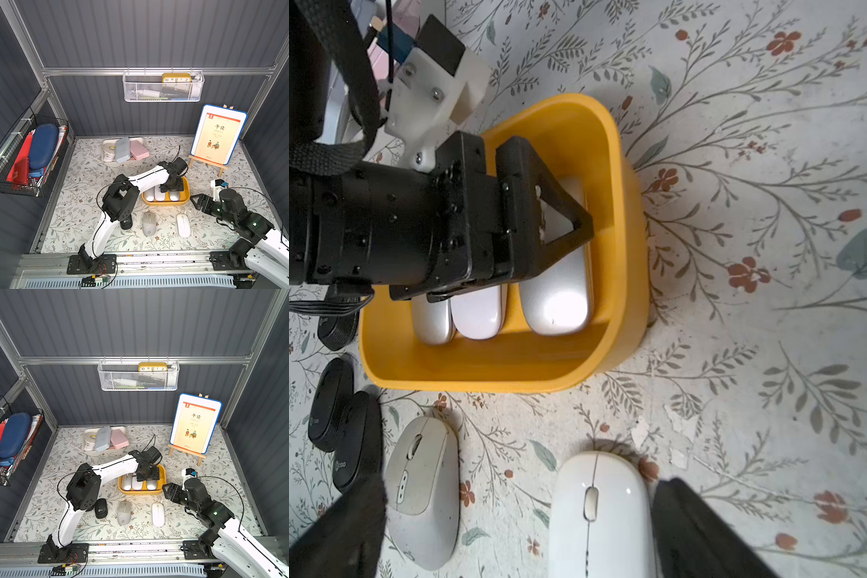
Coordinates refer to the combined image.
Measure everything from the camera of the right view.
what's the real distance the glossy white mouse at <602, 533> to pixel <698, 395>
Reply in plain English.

Straight-line distance, the glossy white mouse at <602, 533> to pixel <698, 395>: 89 millimetres.

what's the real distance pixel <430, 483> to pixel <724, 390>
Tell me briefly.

Straight-line distance, pixel <430, 483> to pixel <724, 390>: 220 millimetres.

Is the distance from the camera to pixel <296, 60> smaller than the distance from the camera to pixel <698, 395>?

yes

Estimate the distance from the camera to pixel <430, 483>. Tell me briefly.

The range from the camera to pixel <430, 483> is 274 millimetres.

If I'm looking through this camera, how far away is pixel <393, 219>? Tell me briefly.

The depth of pixel <393, 219> is 152 millimetres.

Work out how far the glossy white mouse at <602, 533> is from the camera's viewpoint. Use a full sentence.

The camera's distance to the glossy white mouse at <602, 533> comes out to 208 millimetres.

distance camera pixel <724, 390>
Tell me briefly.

Pixel <724, 390> is at a depth of 217 millimetres.

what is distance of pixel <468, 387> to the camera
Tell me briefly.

Pixel <468, 387> appears at a camera distance of 222 millimetres.

